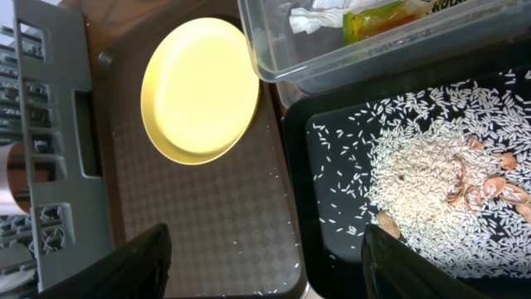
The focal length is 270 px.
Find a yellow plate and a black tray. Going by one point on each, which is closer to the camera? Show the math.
Yellow plate: at (200, 84), depth ≈ 35.7 cm
Black tray: at (336, 281), depth ≈ 27.0 cm
Compare the depths: 27.0 < 35.7
Closer to the camera: black tray
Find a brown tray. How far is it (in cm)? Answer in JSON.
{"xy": [221, 200], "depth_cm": 33.6}
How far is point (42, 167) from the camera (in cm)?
37.3
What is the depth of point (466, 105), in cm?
23.0
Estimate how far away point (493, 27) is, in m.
0.196
